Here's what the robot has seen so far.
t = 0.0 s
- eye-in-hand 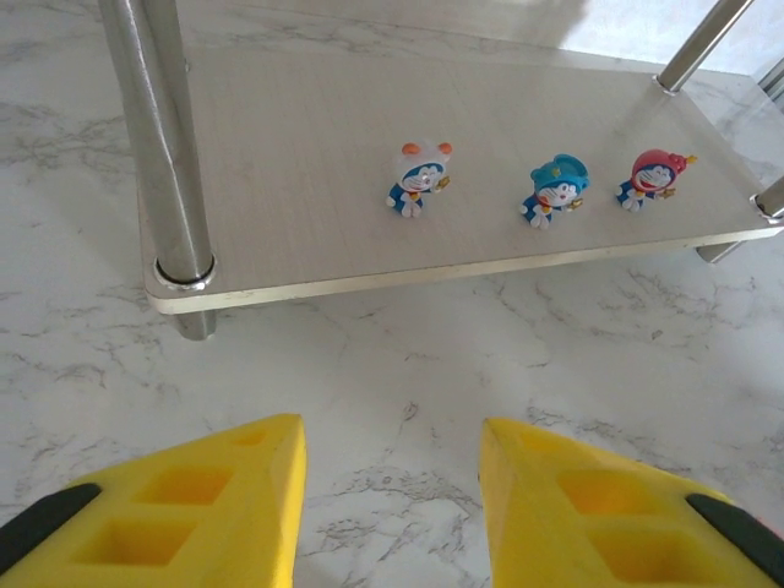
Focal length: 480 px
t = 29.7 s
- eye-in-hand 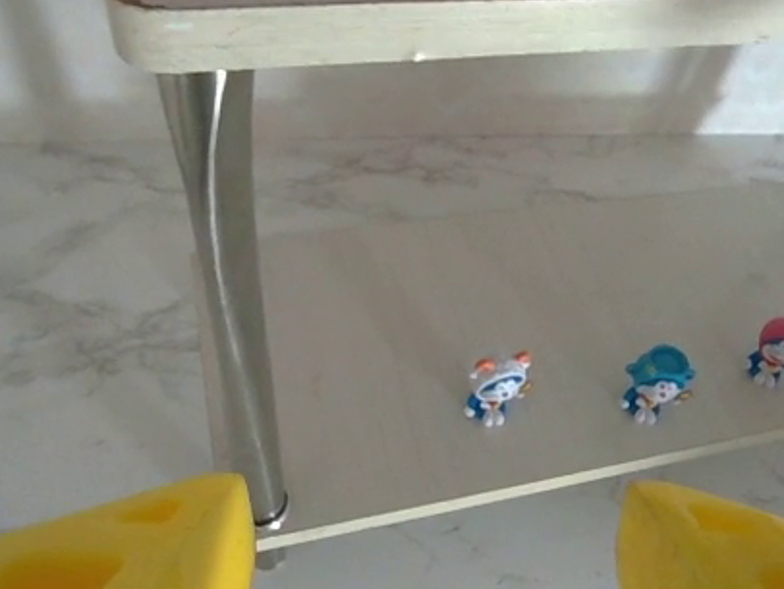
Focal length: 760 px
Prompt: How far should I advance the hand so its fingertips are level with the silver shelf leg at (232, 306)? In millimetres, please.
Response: around 137 mm

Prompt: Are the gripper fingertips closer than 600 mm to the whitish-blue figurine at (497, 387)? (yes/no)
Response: yes

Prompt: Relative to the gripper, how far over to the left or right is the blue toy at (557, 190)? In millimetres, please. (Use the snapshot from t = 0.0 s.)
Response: 98 mm to the right

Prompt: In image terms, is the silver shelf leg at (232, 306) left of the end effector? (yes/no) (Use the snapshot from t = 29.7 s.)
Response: yes

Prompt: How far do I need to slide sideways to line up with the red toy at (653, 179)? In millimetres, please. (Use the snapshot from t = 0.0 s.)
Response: 178 mm to the right

